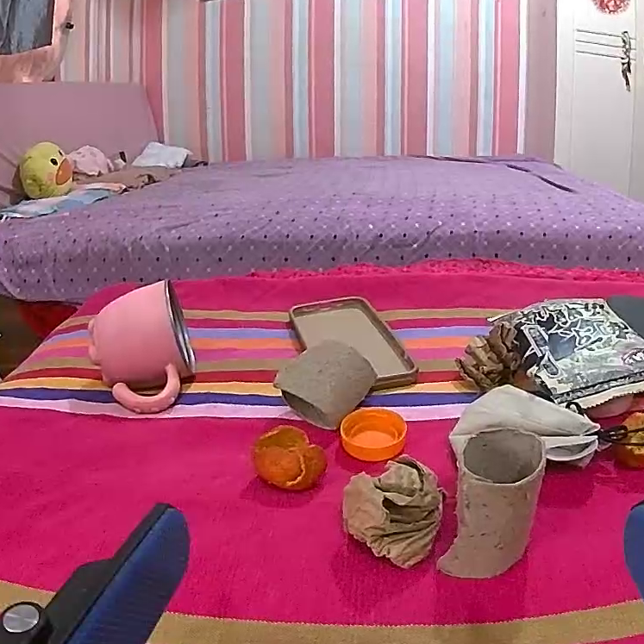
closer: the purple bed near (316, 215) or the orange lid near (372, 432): The orange lid
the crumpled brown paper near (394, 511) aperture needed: 46 mm
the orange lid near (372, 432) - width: 42 mm
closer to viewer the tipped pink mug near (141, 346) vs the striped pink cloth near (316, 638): The striped pink cloth
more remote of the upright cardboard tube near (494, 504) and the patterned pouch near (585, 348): The patterned pouch
